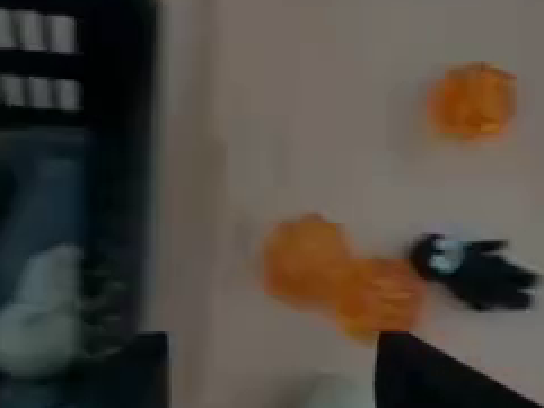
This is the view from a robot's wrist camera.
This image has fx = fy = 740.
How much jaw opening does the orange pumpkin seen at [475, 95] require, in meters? Approx. 0.023m
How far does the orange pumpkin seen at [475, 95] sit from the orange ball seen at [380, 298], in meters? Approx. 0.065m
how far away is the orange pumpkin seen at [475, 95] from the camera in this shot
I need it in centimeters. Approx. 20.7cm
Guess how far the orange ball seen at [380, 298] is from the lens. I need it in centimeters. Approx. 19.3cm
